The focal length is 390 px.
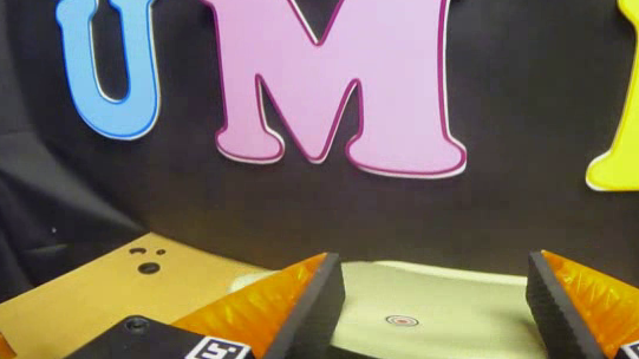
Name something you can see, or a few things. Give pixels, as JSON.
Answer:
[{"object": "lid", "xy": [434, 324]}]

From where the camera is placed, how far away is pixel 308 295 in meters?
0.125

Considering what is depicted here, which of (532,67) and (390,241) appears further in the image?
(390,241)

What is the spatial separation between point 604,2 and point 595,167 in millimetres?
223

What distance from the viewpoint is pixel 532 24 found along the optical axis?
1.013ft

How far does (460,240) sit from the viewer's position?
0.504 meters

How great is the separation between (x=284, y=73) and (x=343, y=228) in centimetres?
27.0

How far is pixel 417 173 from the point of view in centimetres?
46.2

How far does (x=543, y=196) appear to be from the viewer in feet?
1.355

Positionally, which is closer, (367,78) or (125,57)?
(367,78)

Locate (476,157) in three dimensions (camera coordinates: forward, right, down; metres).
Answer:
(0.420, 0.185, -0.026)

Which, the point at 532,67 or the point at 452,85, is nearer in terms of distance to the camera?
the point at 532,67

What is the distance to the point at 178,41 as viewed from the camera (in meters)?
0.503

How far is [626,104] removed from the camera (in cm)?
30.3

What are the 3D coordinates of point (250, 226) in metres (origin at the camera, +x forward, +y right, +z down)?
(0.661, -0.124, 0.096)

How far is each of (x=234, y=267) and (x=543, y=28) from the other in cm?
76.6

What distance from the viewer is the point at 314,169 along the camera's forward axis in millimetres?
524

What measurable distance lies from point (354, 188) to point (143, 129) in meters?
0.387
